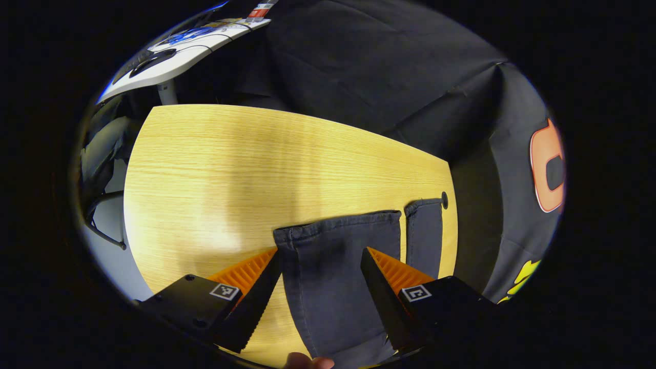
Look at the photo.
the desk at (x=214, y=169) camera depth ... 13.3 centimeters
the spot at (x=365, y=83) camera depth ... 41.0 centimeters
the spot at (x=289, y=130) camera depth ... 18.4 centimeters
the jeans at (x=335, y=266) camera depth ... 17.5 centimeters
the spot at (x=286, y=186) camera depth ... 17.0 centimeters
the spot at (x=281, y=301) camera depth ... 13.5 centimeters
